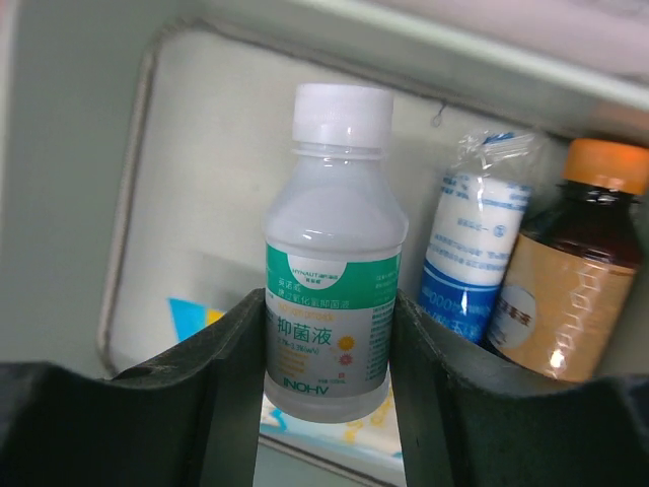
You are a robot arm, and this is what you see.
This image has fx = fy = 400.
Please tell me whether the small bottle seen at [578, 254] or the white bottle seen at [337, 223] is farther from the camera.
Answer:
Of the small bottle seen at [578, 254] and the white bottle seen at [337, 223], the camera is farther from the small bottle.
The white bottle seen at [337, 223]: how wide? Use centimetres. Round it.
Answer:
The breadth of the white bottle seen at [337, 223] is about 4 centimetres.
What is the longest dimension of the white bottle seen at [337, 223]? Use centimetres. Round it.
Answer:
The longest visible dimension of the white bottle seen at [337, 223] is 10 centimetres.
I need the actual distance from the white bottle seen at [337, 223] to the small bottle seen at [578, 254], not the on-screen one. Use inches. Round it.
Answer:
Measured point to point, the white bottle seen at [337, 223] and the small bottle seen at [578, 254] are 4 inches apart.
